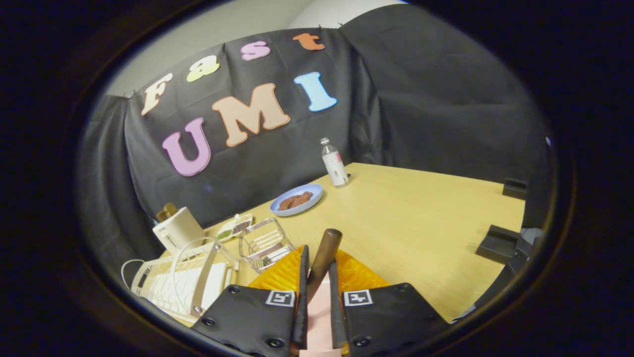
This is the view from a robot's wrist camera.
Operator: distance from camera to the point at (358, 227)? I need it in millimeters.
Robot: about 329 millimeters
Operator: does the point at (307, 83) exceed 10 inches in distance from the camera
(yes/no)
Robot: yes
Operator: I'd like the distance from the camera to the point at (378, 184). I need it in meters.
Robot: about 0.505 meters
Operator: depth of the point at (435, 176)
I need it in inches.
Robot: about 15.7 inches
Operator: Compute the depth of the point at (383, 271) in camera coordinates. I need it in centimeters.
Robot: about 19.5 centimeters
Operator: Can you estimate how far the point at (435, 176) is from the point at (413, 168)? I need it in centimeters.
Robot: about 64.0 centimeters
